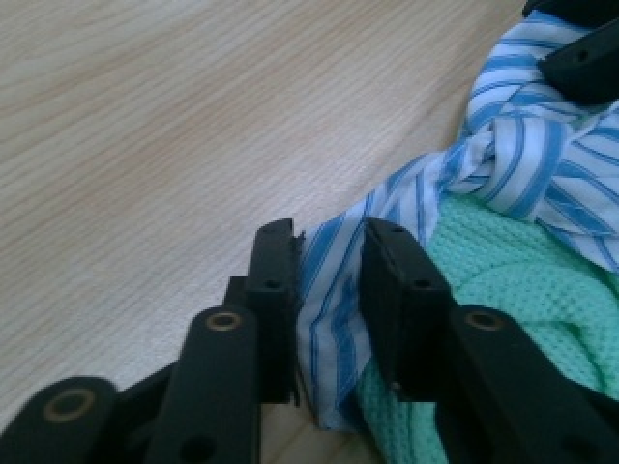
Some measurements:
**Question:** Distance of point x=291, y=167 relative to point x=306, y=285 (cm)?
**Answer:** Around 4.3 centimeters, point to point.

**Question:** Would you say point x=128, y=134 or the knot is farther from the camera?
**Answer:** It would be point x=128, y=134.

